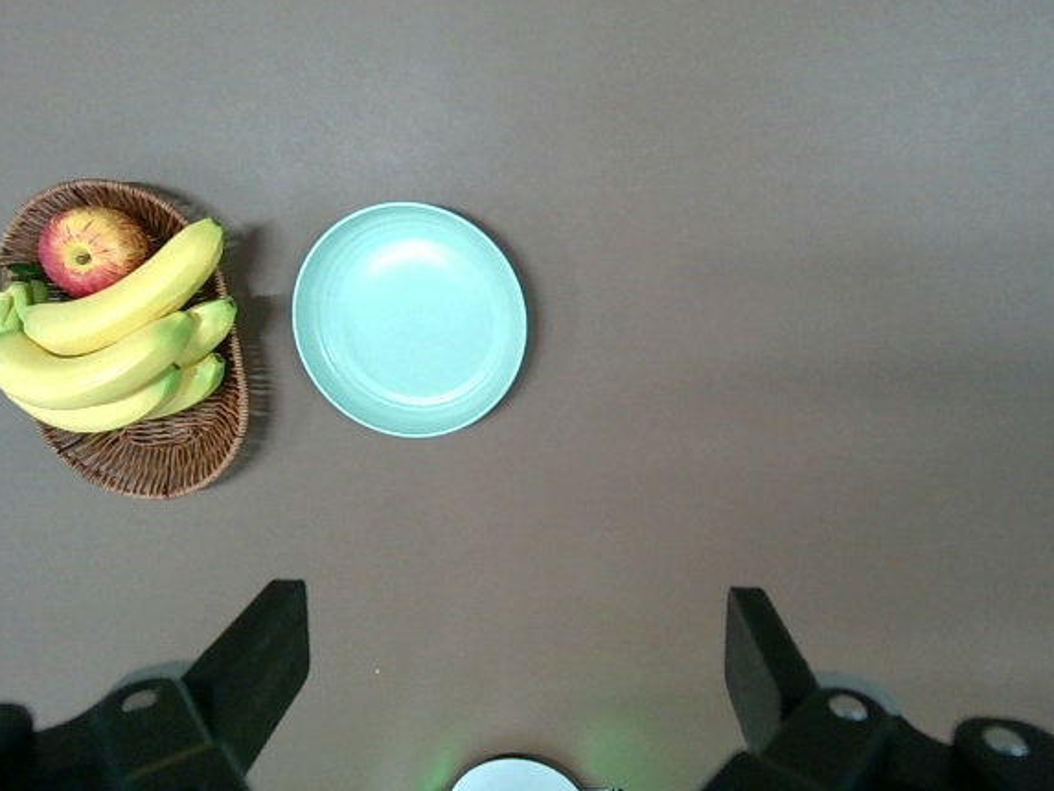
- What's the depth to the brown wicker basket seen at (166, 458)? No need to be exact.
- About 65 cm
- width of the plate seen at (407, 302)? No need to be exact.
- About 20 cm
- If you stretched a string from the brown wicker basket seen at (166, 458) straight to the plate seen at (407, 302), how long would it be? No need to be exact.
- About 27 cm
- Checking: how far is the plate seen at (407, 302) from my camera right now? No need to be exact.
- About 61 cm
